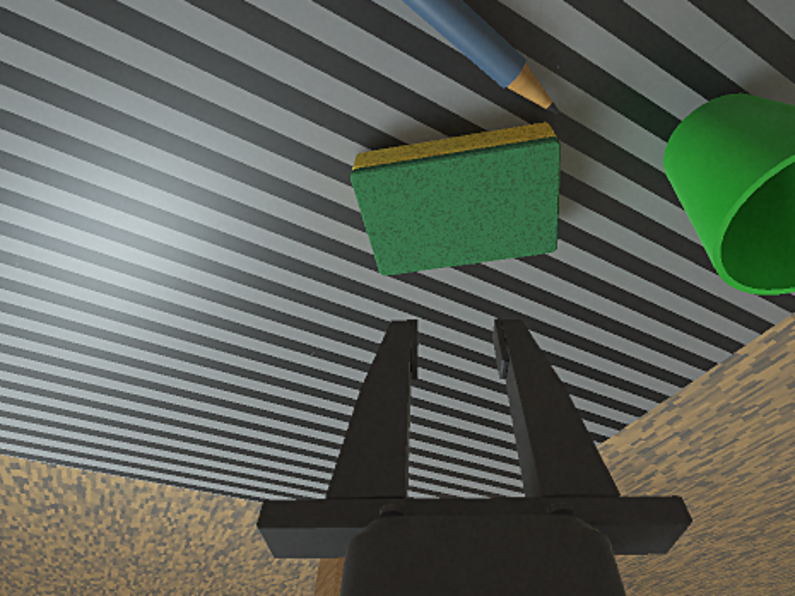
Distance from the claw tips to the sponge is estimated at 96 millimeters.
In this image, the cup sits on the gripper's right.
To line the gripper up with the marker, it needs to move 4 millimeters right.
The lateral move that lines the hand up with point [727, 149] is 119 millimeters right.
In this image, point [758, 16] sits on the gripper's right.
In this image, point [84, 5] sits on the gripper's left.
